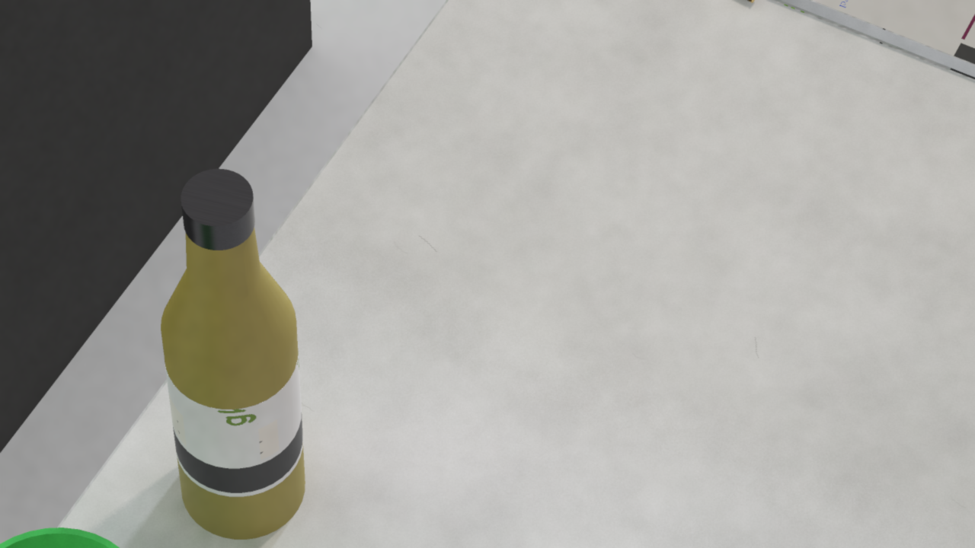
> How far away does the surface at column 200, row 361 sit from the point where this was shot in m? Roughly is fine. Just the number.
1.2
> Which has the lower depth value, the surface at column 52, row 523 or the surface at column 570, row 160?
surface at column 570, row 160
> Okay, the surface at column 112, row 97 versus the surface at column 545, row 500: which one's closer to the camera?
surface at column 545, row 500
